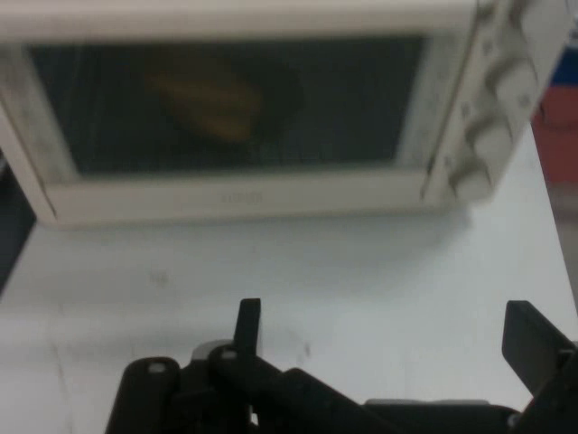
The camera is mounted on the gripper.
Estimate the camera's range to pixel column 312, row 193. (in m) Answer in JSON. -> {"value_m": 0.550}
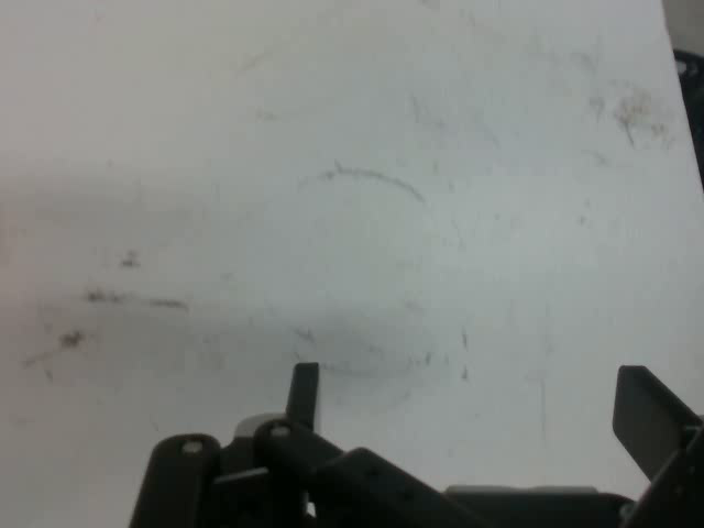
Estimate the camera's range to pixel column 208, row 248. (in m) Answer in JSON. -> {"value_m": 0.278}
